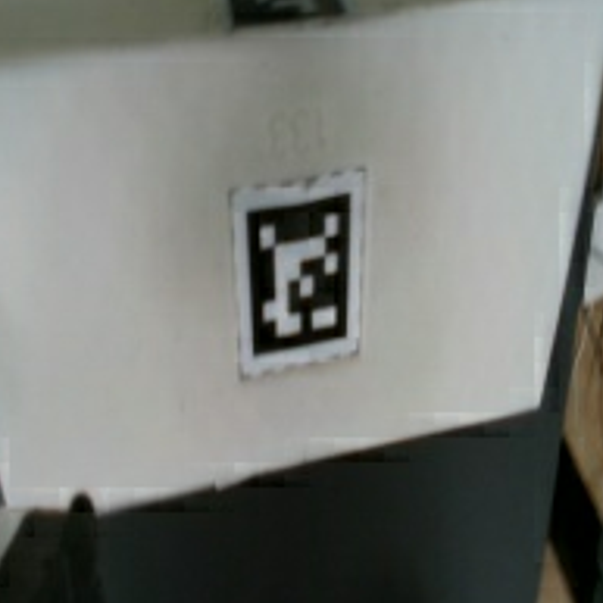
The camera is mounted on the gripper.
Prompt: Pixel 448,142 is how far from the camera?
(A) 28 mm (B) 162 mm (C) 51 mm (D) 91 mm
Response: D

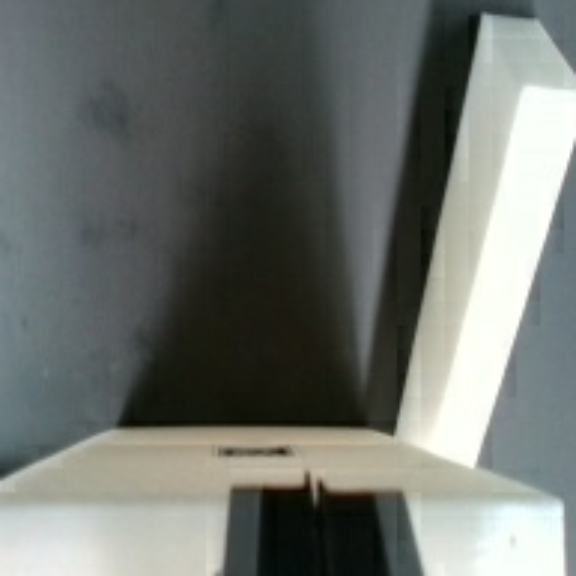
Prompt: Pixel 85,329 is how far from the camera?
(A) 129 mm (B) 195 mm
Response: B

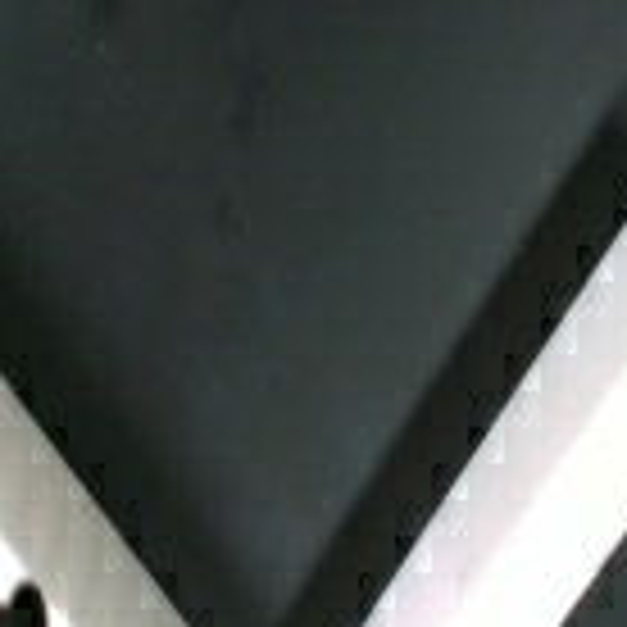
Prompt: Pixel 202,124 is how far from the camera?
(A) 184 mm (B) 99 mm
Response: A

